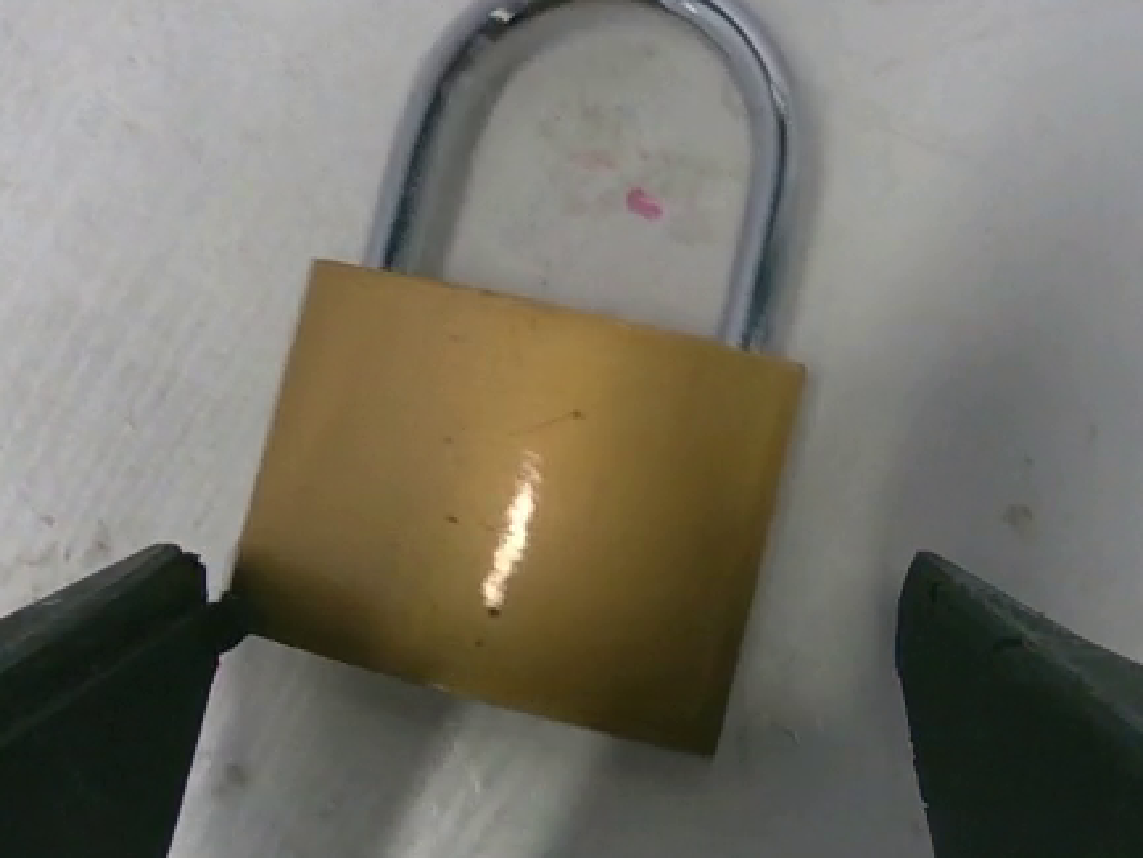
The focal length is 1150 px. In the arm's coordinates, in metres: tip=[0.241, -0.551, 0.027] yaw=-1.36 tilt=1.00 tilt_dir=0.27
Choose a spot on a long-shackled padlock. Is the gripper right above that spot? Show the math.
Long-shackled padlock: at (523, 450)
Spot straight below the gripper: (546, 573)
Offset right in the image ≈ -0.002 m
Offset up in the image ≈ 0.016 m
Image right, in the arm's axes = (cos(yaw), sin(yaw)) = (cos(-1.36), sin(-1.36)) = (0.209, -0.978)
Image up, in the arm's axes = (-sin(yaw), cos(yaw)) = (0.978, 0.209)
Move = offset right × image right + offset up × image up = -0.002 × (0.209, -0.978) + 0.016 × (0.978, 0.209) = (0.015, 0.005) m
New position = tip + move = (0.241, -0.551) + (0.015, 0.005) = (0.256, -0.546) m
Distance to move = √(0.015² + 0.005²) = 0.016 m
Lined up (within 0.02 m)? 0.016 < 0.02, so yes
